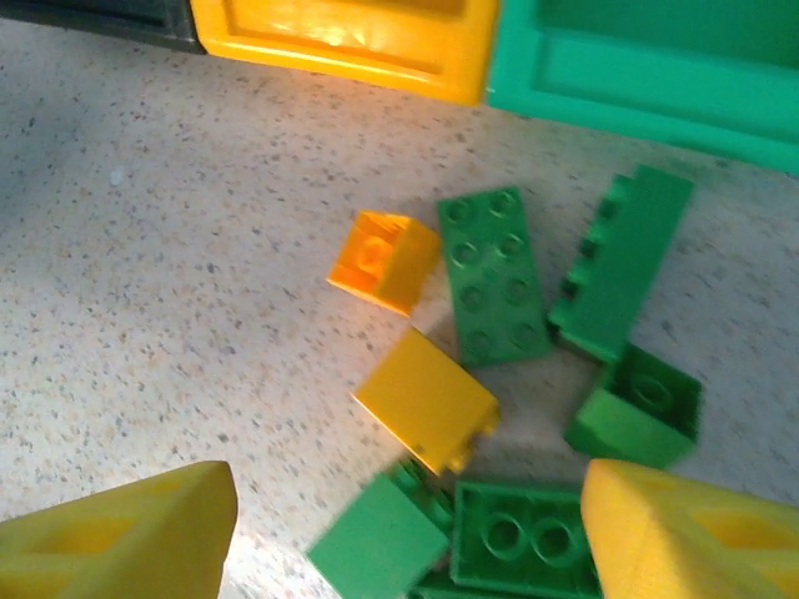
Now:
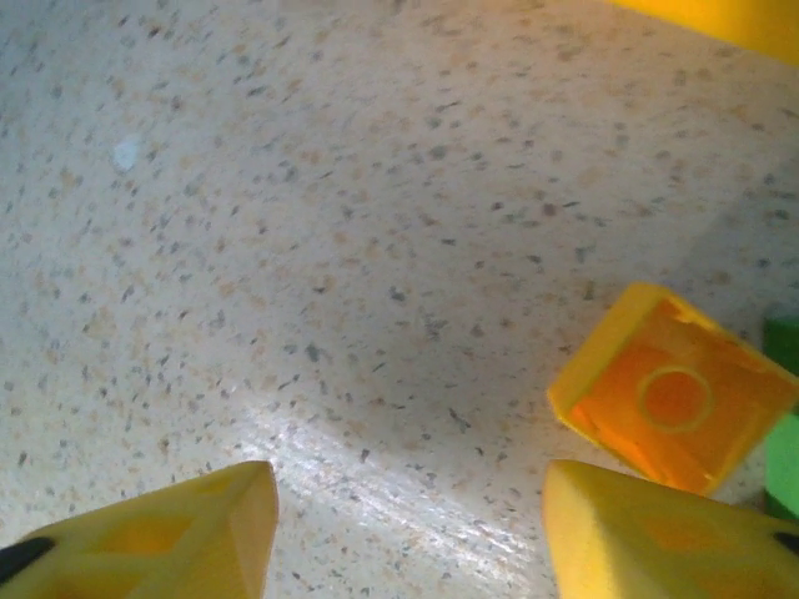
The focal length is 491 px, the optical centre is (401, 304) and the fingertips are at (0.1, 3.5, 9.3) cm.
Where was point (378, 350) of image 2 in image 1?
[246, 261]
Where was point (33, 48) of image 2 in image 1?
[73, 131]
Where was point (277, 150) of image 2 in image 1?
[196, 165]
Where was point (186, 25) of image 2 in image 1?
[154, 112]
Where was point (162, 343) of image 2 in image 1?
[127, 275]
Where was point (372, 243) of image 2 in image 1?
[243, 206]
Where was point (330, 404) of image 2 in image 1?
[219, 297]
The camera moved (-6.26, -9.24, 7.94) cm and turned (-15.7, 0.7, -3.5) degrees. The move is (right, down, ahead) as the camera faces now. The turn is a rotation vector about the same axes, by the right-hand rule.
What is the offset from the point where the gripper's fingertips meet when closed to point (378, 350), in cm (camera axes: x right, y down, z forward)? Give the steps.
Same point in image 1: (246, 261)
Lens distortion: small
Without the rotation = (246, 261) rotated by (15.7, -0.7, 3.5) degrees = (236, 107)
Parallax in y = 107 - 350 = -243 px
Pixels from centre = 107 - 304 = -197 px
Depth = (focal length * move down - pixels from centre * move ahead) / parallax = (491 * (-9.24) - (-197) * 7.94) / (-243) = (-4536.84 - (-1564.18)) / (-243) = -2972.66 / (-243) = 12.2 cm
Right of the camera = (x - centre x) * depth / focal length = (378 - 401) * 12.2 / 491 = -0.6 cm
Down from the camera = (y - centre y) * depth / focal length = (350 - 304) * 12.2 / 491 = 1.1 cm
Offset = (right, down, depth) - fingertips = (-0.6, 1.1, 12.2) - (0.1, 3.5, 9.3) = (-0.7, -2.4, 2.9) cm
Between the fingers? no
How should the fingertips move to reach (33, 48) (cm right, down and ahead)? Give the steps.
Same point in image 1: (73, 131)
Lens distortion: small
Without the rotation = (73, 131) rotated by (15.7, -0.7, 3.5) degrees = (28, -69)
Parallax in y = -69 - 48 = -117 px
Pixels from centre = -69 - 304 = -373 px
Depth = (focal length * move down - pixels from centre * move ahead) / parallax = (491 * (-9.24) - (-373) * 7.94) / (-117) = (-4536.84 - (-2961.62)) / (-117) = -1575.22 / (-117) = 13.5 cm
Right of the camera ~ -10.3 cm
Down from the camera ~ -7.2 cm
Offset = (right, down, depth) - fingertips = (-10.3, -7.2, 13.5) - (0.1, 3.5, 9.3) = (-10.4, -10.7, 4.2) cm
Between the fingers? no
